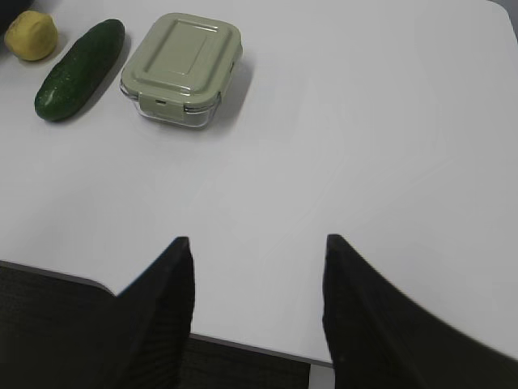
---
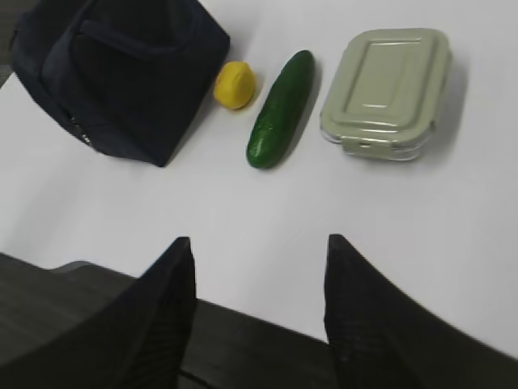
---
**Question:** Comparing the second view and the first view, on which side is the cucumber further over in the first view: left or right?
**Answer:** left

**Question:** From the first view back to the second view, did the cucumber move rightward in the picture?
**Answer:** yes

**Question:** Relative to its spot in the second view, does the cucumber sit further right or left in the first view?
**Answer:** left

